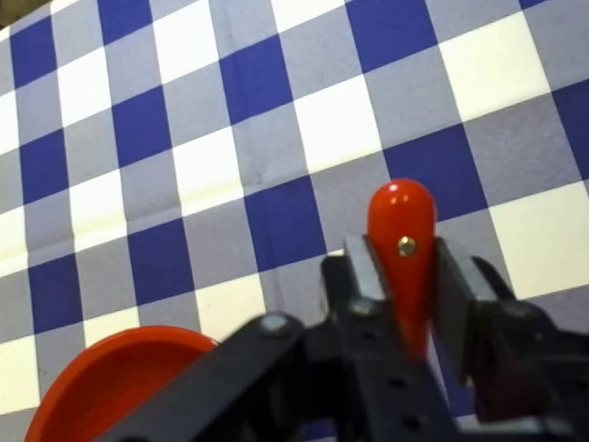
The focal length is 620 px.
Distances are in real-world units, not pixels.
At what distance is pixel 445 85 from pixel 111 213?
0.209 m

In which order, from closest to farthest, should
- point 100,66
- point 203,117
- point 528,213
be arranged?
point 528,213 < point 203,117 < point 100,66

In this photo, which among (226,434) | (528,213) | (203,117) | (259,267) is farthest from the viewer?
(203,117)

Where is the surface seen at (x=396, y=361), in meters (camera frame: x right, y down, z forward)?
(0.017, 0.023, 0.103)

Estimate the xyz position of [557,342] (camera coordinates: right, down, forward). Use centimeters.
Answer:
(5.0, 2.3, 12.0)

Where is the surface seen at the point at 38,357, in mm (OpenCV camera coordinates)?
(-159, 84, 383)

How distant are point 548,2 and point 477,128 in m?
0.068

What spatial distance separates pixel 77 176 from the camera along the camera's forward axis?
39.4cm

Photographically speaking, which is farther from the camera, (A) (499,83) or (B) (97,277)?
(B) (97,277)

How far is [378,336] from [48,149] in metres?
0.347

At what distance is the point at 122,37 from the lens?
39.9 centimetres

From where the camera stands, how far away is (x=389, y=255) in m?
0.156

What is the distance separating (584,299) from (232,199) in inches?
7.18

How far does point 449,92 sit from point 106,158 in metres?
0.212

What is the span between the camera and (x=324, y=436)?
11.80 inches

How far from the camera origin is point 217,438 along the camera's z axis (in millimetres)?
92

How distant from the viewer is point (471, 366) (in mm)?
134

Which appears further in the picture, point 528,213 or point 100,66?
point 100,66

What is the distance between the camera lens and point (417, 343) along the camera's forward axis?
0.510ft

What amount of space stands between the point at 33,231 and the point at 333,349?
331 millimetres

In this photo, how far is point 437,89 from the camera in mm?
309

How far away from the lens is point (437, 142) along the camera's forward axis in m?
0.305

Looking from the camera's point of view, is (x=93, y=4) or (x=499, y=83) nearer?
(x=499, y=83)
